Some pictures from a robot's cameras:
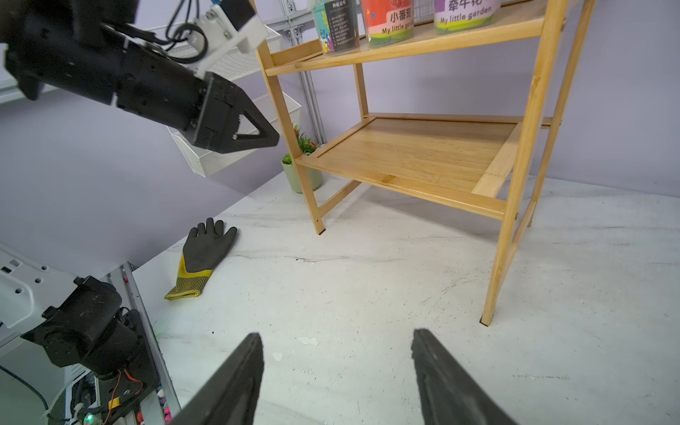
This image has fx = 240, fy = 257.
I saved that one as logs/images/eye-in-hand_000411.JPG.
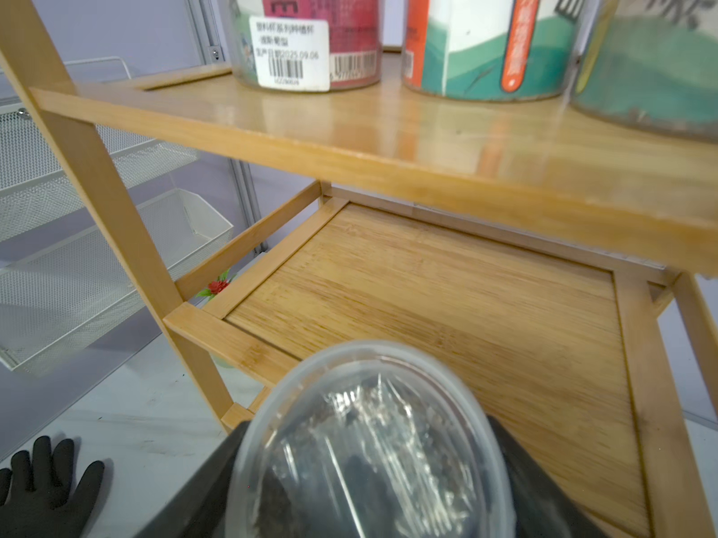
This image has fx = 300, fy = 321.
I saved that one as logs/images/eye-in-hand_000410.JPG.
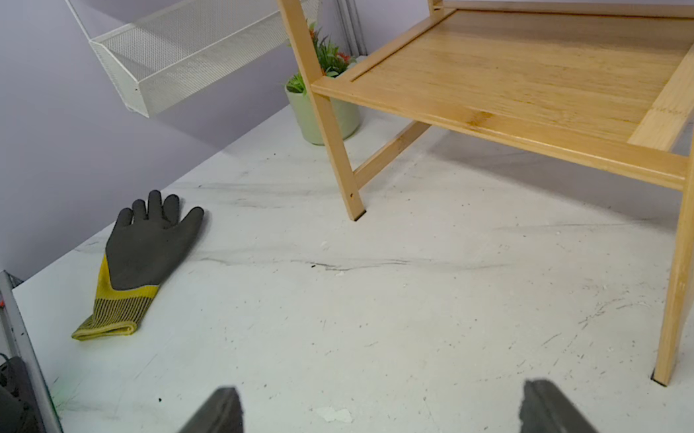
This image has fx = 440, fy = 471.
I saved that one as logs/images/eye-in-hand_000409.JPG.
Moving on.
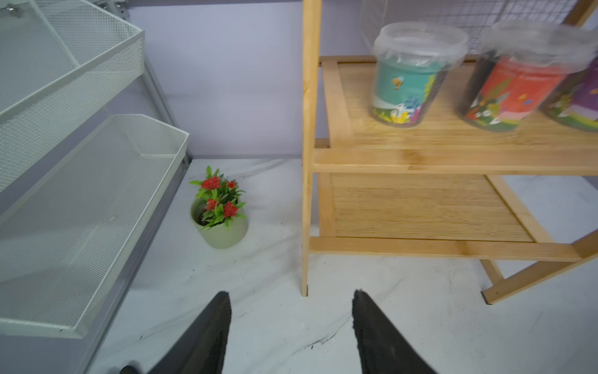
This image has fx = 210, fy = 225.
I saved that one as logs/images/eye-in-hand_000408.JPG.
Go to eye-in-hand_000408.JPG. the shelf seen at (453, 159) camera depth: 0.17 m
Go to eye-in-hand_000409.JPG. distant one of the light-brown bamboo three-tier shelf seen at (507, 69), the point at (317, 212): the point at (317, 212)
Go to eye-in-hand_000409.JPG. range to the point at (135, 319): 0.53 m
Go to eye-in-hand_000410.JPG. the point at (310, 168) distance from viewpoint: 0.08 m
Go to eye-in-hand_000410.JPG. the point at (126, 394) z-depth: 0.53 m
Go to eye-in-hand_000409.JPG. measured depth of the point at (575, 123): 0.29 m
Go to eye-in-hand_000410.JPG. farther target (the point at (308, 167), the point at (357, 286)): the point at (357, 286)
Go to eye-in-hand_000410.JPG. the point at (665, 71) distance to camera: 0.09 m
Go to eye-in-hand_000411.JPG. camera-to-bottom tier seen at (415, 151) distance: 0.37 m
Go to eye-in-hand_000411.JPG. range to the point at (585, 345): 0.28 m
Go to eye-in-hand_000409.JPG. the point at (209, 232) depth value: 0.63 m
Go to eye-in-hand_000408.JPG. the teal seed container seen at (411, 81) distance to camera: 0.17 m
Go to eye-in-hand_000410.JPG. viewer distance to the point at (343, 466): 0.08 m
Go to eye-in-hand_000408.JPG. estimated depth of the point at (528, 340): 0.35 m
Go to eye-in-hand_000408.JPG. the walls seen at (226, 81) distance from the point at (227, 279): 0.44 m
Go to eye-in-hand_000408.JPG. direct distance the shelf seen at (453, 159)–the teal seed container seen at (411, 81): 0.07 m
